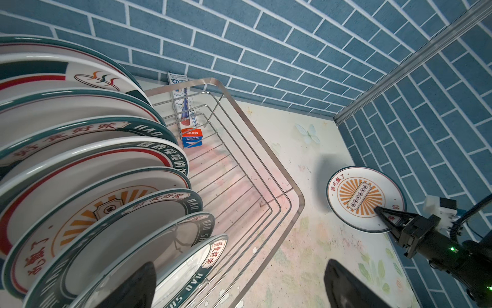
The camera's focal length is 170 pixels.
Direction to move the gripper sideways, away from the teal-lettered plate at pixel column 40, row 145: right.
In the image, the sideways direction toward the dish rack at pixel column 250, row 193 for the gripper is right.
In terms of distance from the viewer, the teal-lettered plate at pixel column 40, row 145 is, compared with the dish rack at pixel column 250, row 193, closer.
Sliding the teal-lettered plate at pixel column 40, row 145 over to the dish rack at pixel column 250, row 193 would move it in the image in this vertical direction: down.
